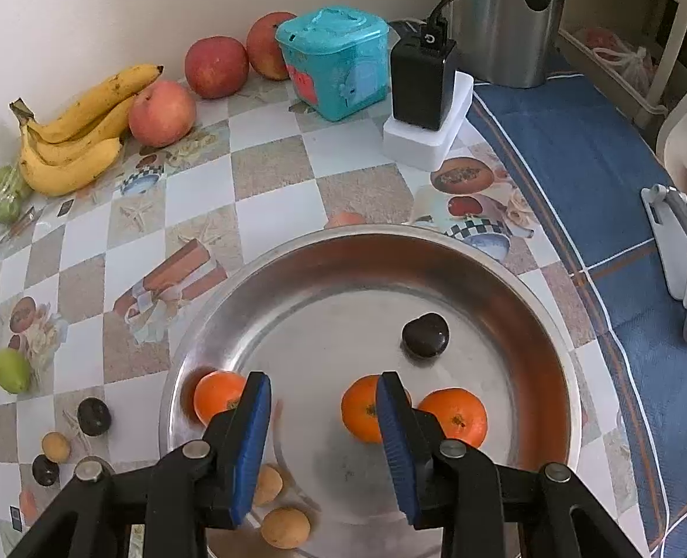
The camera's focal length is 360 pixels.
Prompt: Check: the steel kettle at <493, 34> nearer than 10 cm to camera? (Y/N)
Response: N

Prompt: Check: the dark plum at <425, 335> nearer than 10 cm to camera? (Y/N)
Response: N

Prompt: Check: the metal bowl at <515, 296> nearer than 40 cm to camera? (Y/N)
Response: Y

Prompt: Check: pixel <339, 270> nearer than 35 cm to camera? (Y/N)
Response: Y

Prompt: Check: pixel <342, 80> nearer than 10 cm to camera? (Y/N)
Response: N

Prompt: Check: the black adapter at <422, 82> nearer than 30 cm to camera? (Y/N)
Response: Y

